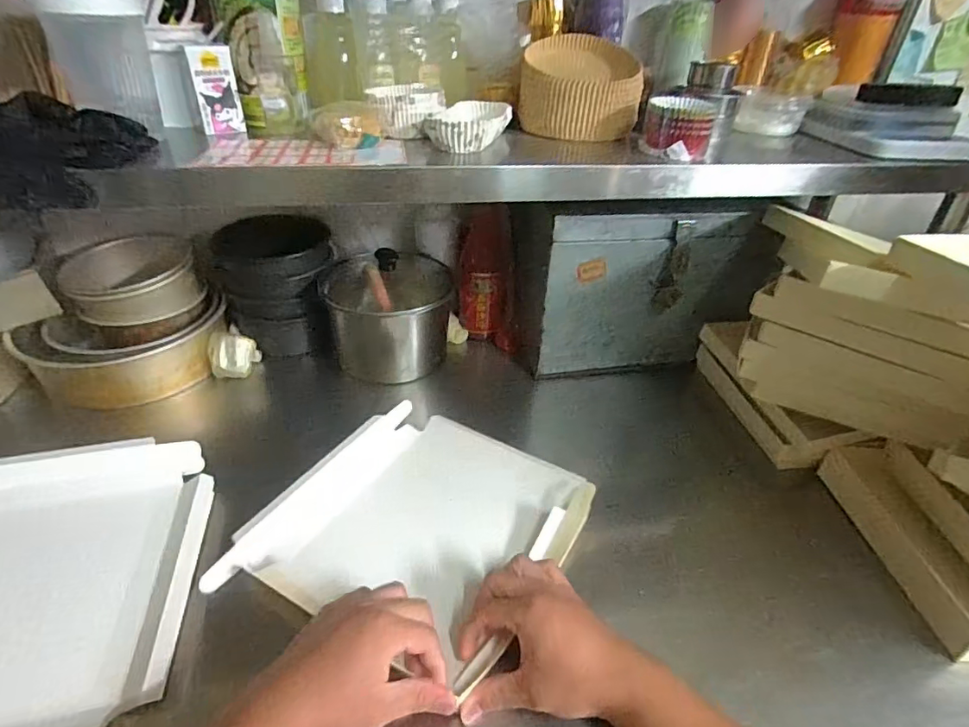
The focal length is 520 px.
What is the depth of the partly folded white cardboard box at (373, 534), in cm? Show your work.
Edge pixels: (239, 529), (509, 645)
Actual size ≈ 31.0 cm
Size in the image = √((509 − 239)² + (645 − 529)²) = 294 px
Distance from the camera = focal length × actual size / size in the image = 520 × 31.0 / 294 = 54.8 cm
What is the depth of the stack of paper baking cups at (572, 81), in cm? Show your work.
Edge pixels: (519, 87), (643, 87)
Actual size ≈ 15.9 cm
Size in the image = 643 − 519 = 124 px
Distance from the camera = focal length × actual size / size in the image = 520 × 15.9 / 124 = 66.7 cm
